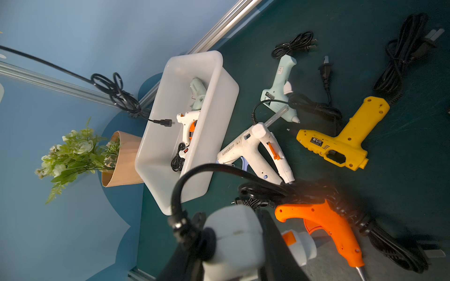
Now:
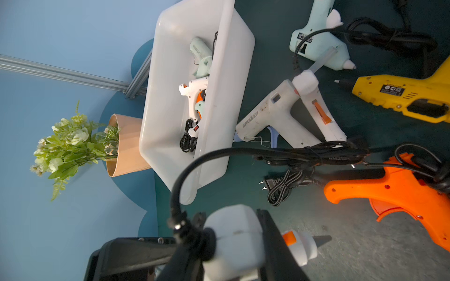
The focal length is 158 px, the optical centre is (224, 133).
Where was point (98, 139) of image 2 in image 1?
[100, 151]
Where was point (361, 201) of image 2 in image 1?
[298, 220]
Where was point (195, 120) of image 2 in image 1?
[186, 144]
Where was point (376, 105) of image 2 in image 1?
[310, 150]
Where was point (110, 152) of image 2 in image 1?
[109, 164]
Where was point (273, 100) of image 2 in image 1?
[246, 137]
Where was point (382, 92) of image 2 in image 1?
[311, 142]
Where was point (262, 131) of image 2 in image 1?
[237, 160]
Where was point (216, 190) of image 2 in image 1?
[197, 208]
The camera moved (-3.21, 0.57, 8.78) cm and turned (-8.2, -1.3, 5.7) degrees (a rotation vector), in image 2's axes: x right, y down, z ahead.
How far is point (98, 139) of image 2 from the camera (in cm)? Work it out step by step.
Same point in image 1: (100, 151)
Lens distortion: small
Corrected for the turn = (100, 151) rotated by (8.2, 1.3, -5.7) degrees = (108, 140)
Disparity in x = 108 - 98 = 10 px
Pixels from centre = 108 - 224 = -116 px
Depth = (focal length × move right - pixels from centre × move ahead) / disparity = (158 × (-3.21) - (-116) × 8.78) / 10 = (-507.18 - (-1018.48)) / 10 = 511.3 / 10 = 51.1 cm
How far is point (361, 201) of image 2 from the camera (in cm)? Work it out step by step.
Same point in image 1: (298, 220)
Lens distortion: small, but non-square pixels can throw off triangulation
Depth ≈ 22.5 cm
